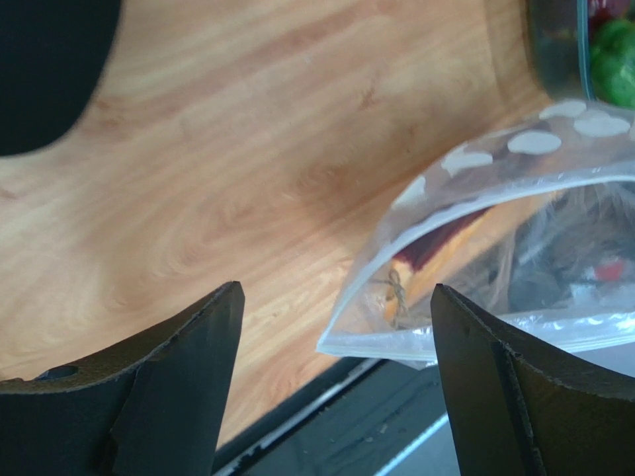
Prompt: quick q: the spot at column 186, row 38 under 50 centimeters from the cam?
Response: Yes

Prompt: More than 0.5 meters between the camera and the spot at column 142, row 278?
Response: No

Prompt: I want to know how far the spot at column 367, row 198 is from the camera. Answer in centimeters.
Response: 37.9 centimeters

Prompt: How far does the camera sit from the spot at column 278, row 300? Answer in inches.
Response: 14.4 inches

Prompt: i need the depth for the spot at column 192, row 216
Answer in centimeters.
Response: 31.9 centimeters

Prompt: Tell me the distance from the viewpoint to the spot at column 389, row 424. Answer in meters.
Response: 0.455 meters

